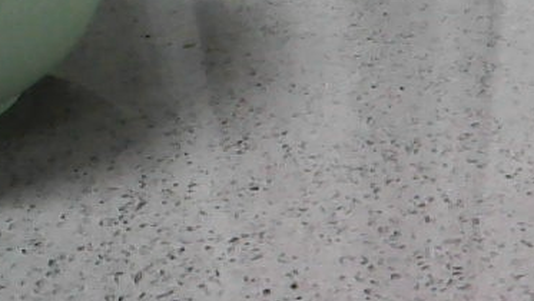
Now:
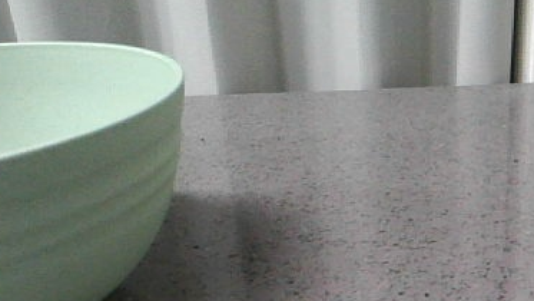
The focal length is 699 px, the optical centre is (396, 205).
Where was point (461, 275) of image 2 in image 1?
[440, 70]
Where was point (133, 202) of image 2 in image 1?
out of view
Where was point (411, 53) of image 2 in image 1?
out of view
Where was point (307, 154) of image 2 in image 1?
out of view
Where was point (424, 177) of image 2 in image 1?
out of view
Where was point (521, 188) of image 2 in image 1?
out of view
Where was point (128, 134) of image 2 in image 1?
out of view
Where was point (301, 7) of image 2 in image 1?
out of view
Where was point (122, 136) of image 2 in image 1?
out of view
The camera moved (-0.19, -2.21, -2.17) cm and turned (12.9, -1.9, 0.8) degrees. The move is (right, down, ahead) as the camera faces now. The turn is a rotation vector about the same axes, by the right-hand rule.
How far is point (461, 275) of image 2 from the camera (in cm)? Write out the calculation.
Same point in image 1: (440, 70)
Lens distortion: small
Corrected for the turn = (440, 70) rotated by (-12.9, 1.9, -0.8) degrees = (462, 228)
Disparity in y = 228 - 275 = -47 px
Pixels from centre = 228 - 205 = 23 px
Depth = (focal length * move down - pixels from centre * move ahead) / disparity = (699 * (-2.21) - 23 * (-2.17)) / (-47) = (-1544.79 - (-49.91)) / (-47) = -1494.88 / (-47) = 31.8 cm
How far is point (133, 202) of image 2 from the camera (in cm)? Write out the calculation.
Same point in image 1: out of view, so can't triangulate
Depth ~ 25.0 cm
